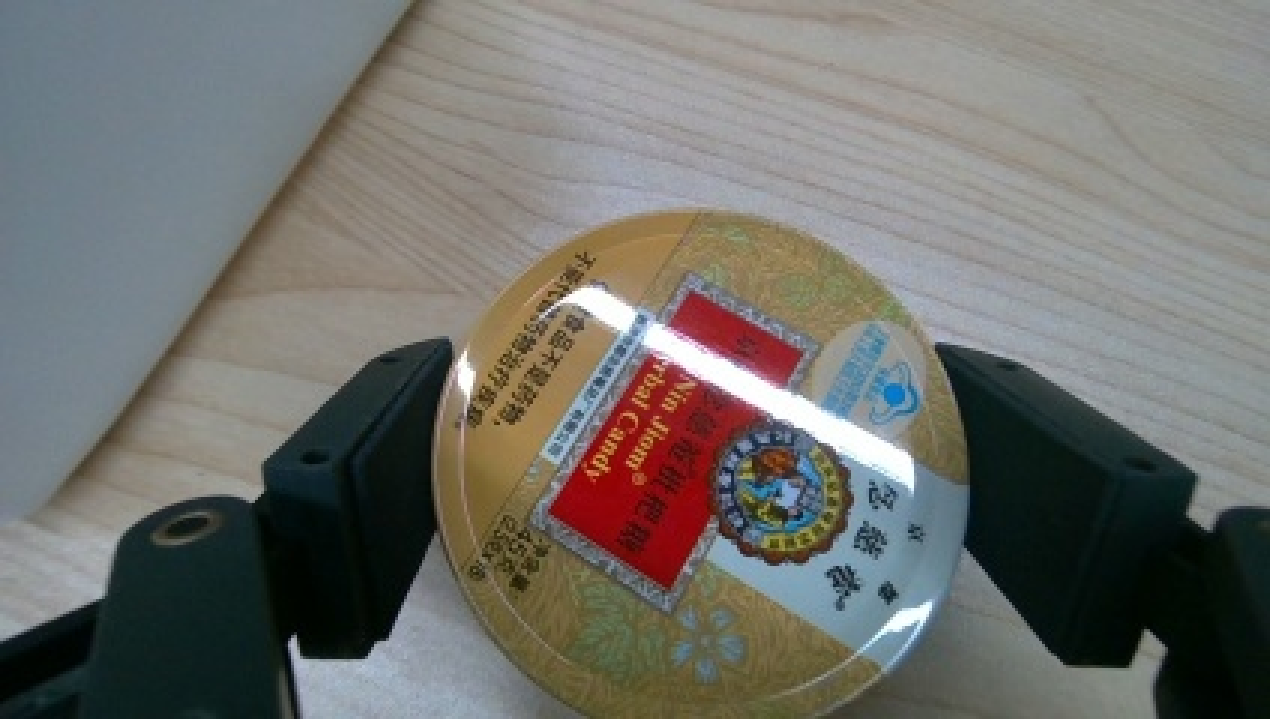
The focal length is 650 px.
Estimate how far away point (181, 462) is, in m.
0.118
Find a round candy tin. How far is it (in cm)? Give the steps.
Pixel: (702, 492)
Edge pixels: (438, 464), (965, 464)
Size in pixels = 965 − 438 = 527 px
True size ≈ 6.3 cm
Depth = focal length × true size ÷ size in pixels = 650 × 6.3 ÷ 527 = 7.8 cm
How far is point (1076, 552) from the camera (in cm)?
6.9
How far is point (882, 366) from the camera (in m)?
0.081
